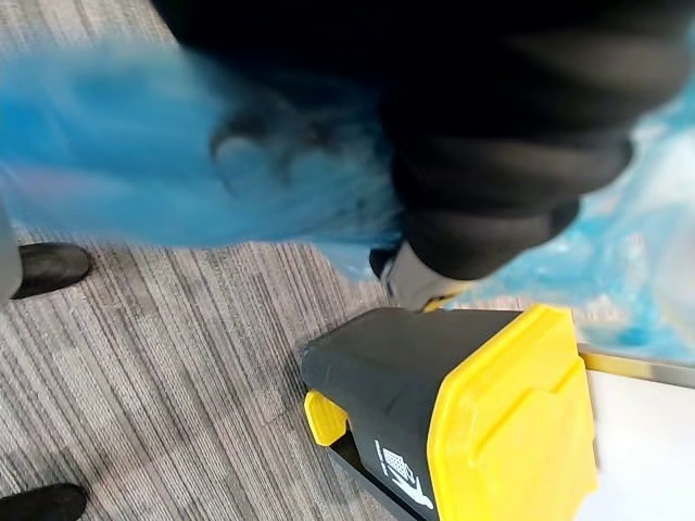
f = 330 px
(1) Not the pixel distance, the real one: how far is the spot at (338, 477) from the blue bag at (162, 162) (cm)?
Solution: 81.9
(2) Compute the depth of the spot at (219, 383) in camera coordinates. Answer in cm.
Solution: 59.4
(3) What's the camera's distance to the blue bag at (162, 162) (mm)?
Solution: 81
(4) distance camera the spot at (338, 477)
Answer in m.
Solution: 0.735
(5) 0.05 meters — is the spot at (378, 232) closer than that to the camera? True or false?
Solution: False
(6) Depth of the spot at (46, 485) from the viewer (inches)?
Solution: 18.3
